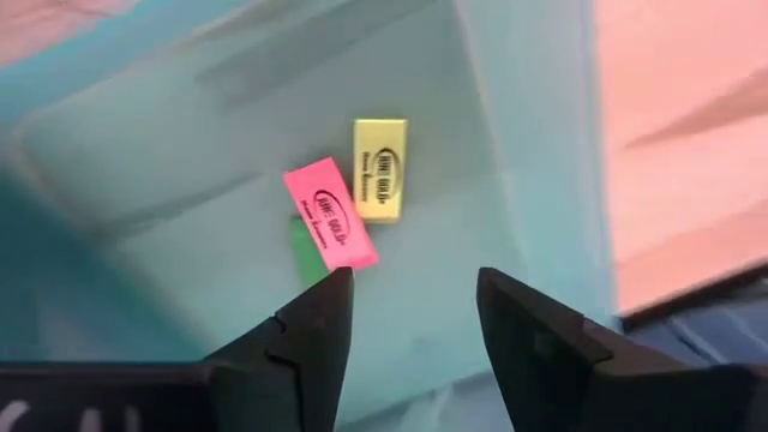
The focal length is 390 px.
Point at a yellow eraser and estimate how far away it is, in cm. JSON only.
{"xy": [379, 168], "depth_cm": 16.1}
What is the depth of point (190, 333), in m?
0.21
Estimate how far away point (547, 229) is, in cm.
20.3
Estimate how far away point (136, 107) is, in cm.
14.2
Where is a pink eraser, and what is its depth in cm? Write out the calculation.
Location: (330, 215)
Edge pixels: (307, 228), (353, 207)
Apparent size = √((353 − 307)² + (228 − 207)²) = 51 px
Real size ≈ 2.2 cm
Distance = focal length × real size / apparent size = 390 × 2.2 / 51 = 16.8 cm
